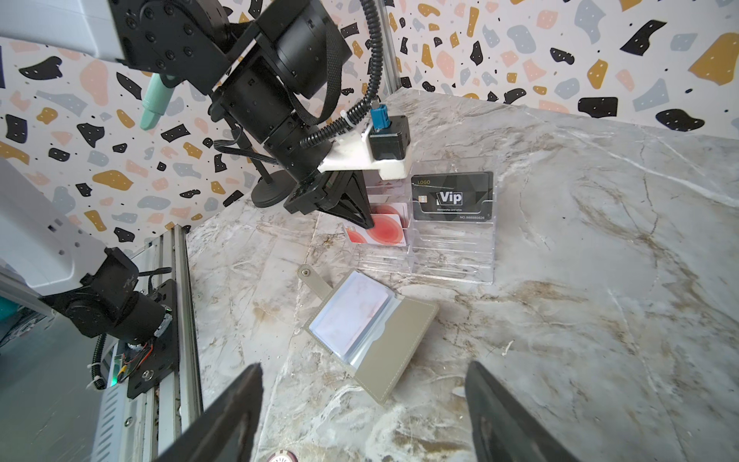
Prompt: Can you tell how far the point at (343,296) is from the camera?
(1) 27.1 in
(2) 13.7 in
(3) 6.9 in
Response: (2)

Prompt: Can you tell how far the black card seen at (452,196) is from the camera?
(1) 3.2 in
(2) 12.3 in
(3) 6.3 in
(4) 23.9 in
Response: (2)

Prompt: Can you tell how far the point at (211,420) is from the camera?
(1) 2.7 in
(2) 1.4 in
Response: (1)

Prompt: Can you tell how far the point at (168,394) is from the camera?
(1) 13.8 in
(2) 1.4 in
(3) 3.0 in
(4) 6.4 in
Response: (1)

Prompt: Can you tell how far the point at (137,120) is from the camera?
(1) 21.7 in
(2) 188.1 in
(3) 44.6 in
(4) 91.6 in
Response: (1)

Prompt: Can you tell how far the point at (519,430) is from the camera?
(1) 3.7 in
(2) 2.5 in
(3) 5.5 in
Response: (2)

